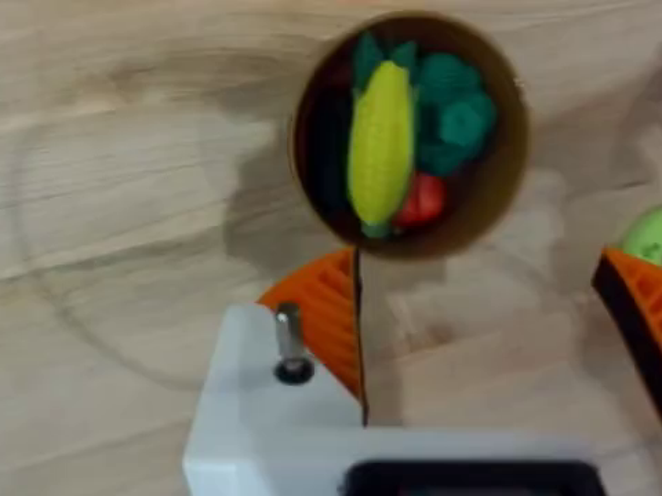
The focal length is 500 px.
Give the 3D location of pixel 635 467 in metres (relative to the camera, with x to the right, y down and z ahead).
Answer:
(0.283, 0.205, 0.452)

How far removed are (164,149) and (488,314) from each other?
0.913 ft

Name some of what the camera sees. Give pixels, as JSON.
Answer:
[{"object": "bucket", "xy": [407, 131]}]

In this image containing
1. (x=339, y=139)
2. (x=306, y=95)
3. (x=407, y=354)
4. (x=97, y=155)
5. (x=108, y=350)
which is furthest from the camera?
(x=407, y=354)

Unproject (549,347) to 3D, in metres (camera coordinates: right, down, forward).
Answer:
(0.187, 0.085, 0.420)

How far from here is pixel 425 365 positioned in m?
0.41

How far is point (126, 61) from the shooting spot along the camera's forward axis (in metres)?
0.34

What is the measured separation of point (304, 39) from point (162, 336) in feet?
0.77

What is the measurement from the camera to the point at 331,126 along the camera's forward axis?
319 mm

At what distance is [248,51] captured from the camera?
34.6 centimetres

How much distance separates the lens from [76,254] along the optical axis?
35.6 centimetres

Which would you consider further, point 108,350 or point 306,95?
point 108,350

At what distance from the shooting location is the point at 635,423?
44.5cm

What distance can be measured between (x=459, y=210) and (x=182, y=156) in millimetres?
193

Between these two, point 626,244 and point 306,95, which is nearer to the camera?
point 306,95

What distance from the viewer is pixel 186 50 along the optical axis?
34.1 centimetres

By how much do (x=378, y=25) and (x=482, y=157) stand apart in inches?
4.43

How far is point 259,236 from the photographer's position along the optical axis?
1.216 ft
